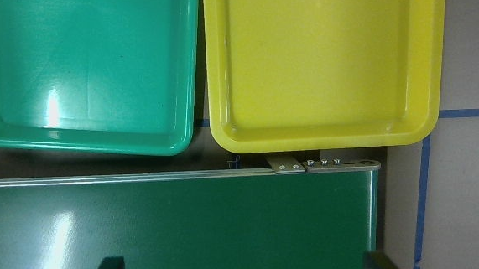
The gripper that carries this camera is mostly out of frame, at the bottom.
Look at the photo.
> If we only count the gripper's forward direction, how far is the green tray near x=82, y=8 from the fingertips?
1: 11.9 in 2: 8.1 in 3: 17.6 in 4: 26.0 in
1
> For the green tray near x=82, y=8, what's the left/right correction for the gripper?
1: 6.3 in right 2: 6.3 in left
2
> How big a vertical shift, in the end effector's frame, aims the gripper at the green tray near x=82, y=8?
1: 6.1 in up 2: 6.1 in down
1
